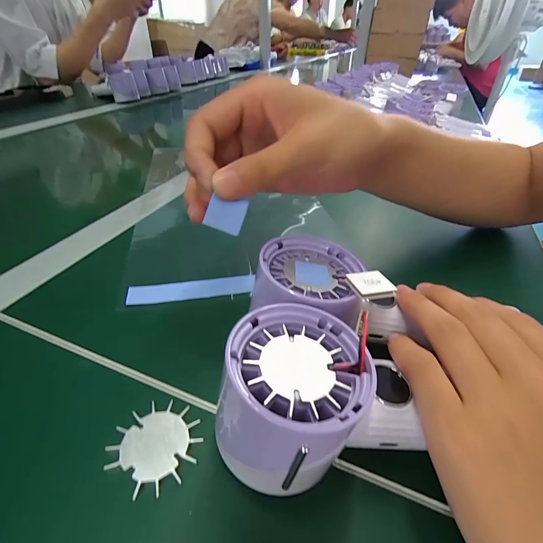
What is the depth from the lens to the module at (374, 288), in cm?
17.1
